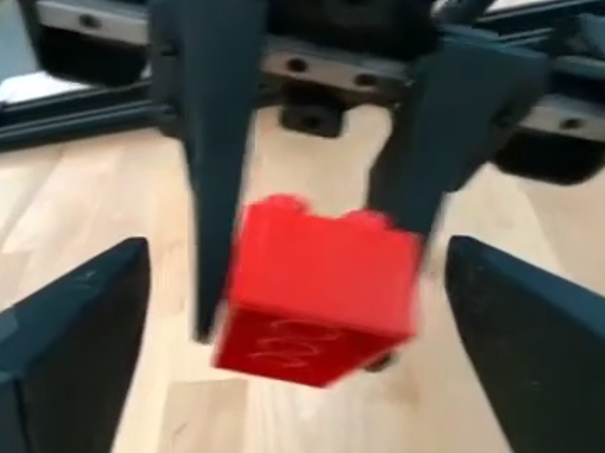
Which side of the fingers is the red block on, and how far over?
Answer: 0.3 centimeters to the right.
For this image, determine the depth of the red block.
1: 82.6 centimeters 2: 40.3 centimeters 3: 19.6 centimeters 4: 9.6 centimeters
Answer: 4
